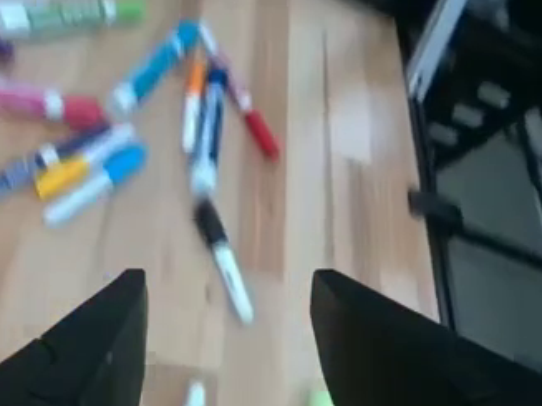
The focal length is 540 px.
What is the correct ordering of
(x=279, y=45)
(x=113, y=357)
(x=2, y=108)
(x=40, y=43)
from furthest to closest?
(x=279, y=45) → (x=40, y=43) → (x=2, y=108) → (x=113, y=357)

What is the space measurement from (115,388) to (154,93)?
0.35m

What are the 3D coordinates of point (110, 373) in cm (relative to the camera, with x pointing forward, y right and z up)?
(6.9, -2.1, -2.3)

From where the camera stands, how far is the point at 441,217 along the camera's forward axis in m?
0.50

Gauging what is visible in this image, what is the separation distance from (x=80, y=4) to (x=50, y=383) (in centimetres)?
39.4

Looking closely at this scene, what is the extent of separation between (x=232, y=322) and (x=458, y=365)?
0.28m

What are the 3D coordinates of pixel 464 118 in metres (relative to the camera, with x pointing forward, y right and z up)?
(0.754, 0.250, 0.111)

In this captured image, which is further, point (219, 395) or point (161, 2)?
point (161, 2)

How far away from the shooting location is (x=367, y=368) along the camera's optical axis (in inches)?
3.37

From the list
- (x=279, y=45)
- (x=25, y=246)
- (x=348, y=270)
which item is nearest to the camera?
(x=25, y=246)

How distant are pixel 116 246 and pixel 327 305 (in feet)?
0.82

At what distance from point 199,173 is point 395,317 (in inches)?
11.61

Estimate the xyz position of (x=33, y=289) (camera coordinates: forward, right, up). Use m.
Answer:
(0.286, -0.133, -0.049)

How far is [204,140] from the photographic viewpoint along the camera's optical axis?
0.39 meters

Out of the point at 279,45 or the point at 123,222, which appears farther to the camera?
the point at 279,45

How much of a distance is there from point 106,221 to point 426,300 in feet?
0.85

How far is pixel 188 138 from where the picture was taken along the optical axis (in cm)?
38.8

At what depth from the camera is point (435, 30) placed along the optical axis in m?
0.58

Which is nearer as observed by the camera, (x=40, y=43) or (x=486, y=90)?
(x=40, y=43)

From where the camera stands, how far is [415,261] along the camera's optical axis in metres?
0.46

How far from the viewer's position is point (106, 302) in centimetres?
8.4

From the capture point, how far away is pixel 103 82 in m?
0.38

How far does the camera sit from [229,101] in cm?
43.9
